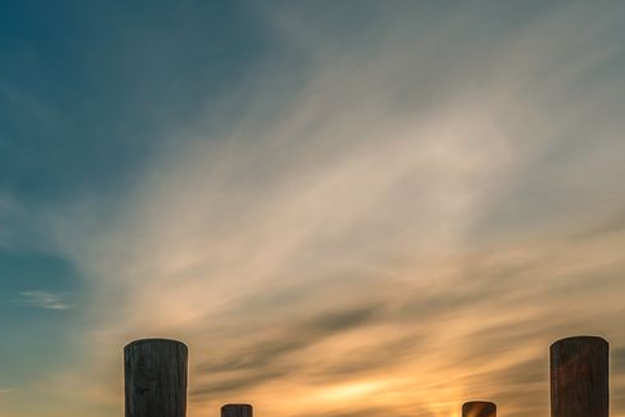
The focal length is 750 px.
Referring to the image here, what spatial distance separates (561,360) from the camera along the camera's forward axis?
6489 millimetres

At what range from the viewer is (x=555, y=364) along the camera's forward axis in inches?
259

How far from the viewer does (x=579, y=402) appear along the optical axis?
632 cm

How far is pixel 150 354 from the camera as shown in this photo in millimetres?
6326

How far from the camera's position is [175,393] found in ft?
20.8

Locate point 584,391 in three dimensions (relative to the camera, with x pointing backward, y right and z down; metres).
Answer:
(-6.32, 2.34, 1.58)

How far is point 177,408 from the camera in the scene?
632 cm

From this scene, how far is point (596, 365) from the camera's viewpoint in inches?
250

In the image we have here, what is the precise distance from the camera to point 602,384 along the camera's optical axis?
249 inches

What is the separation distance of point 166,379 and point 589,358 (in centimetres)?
363

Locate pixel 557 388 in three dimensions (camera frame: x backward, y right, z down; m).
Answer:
(-6.46, 2.16, 1.59)

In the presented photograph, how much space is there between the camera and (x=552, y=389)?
257 inches

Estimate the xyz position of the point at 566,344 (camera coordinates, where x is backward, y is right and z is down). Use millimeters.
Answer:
(-6464, 2230, 1200)
